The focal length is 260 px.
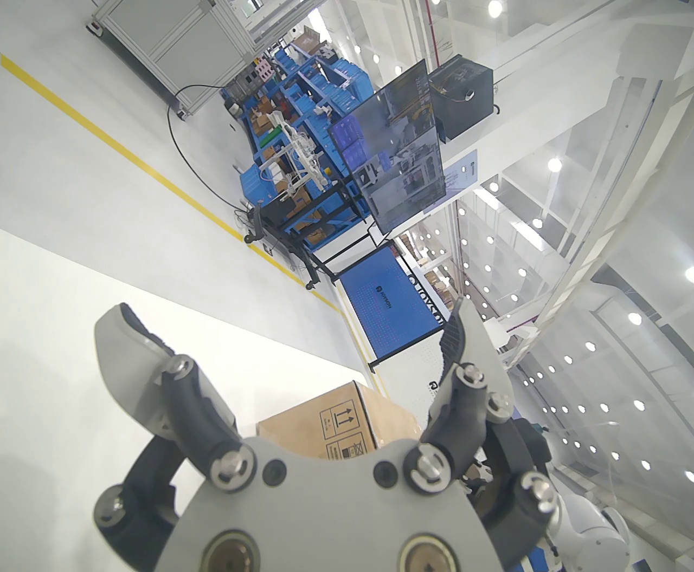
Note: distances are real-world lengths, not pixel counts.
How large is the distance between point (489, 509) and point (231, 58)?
316.0 cm

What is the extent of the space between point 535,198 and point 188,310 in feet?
19.620

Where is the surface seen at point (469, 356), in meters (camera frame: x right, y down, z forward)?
(0.050, 0.024, 0.092)

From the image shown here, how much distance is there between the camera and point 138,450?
21.2cm

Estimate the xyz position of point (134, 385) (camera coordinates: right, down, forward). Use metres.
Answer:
(-0.057, 0.028, 0.073)

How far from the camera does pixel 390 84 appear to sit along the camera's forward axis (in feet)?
5.691

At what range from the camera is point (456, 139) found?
3.192 metres

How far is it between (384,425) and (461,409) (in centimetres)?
30.5

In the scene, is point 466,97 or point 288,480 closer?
point 288,480

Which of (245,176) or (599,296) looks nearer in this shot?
(245,176)

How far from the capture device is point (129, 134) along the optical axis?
1550 millimetres

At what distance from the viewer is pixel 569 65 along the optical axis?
2804 millimetres

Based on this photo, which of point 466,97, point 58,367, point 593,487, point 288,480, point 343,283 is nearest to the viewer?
point 288,480

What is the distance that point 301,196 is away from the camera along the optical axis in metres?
2.711

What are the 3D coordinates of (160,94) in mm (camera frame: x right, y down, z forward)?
(-1602, -1834, 2283)

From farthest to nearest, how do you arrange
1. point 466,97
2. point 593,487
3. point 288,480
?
point 593,487 > point 466,97 > point 288,480

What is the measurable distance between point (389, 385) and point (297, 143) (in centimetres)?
285.8

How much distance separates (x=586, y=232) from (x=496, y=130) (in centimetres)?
268.4

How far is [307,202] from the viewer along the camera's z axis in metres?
2.722

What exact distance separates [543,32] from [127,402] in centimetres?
543.2

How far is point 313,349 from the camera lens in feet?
7.302

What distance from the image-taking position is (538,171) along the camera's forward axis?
4.224m

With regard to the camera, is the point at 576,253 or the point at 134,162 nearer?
the point at 134,162
